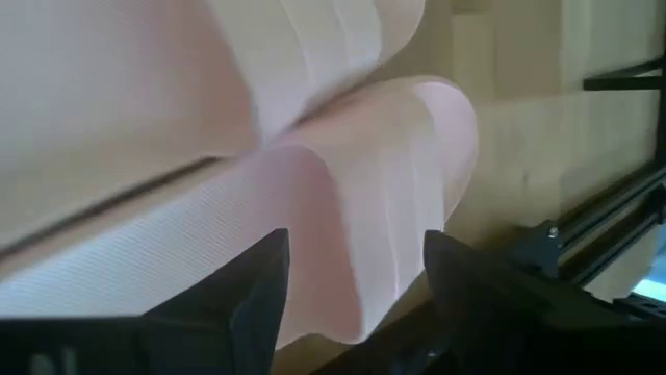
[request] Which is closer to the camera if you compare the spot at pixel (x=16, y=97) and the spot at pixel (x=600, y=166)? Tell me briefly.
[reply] Going with the spot at pixel (x=16, y=97).
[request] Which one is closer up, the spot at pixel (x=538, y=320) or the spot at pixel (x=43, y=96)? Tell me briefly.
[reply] The nearer one is the spot at pixel (x=538, y=320).
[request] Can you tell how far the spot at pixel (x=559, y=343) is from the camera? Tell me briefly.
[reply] 5.4cm from the camera.
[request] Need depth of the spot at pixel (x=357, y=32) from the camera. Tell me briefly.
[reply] It's 13.1cm away.
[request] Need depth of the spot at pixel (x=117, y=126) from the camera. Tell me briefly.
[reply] 13.6cm, roughly.
